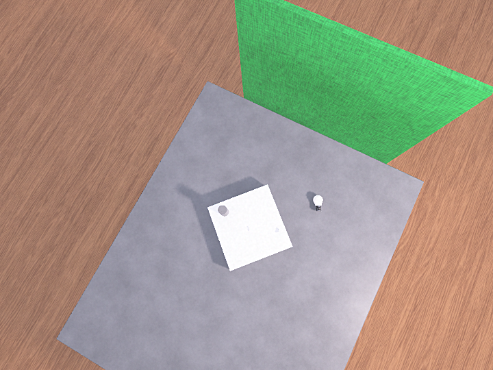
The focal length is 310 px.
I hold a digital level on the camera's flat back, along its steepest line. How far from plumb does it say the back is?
78 degrees
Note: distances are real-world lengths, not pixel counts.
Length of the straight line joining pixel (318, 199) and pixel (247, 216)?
184 mm
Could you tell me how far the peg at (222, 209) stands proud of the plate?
48 mm
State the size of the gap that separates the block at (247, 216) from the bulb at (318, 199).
91 mm
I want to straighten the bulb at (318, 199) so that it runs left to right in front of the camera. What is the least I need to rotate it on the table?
89 degrees
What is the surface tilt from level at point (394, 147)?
90 degrees
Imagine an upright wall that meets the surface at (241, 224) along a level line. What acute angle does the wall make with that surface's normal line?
0 degrees
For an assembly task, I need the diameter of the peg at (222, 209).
22 mm
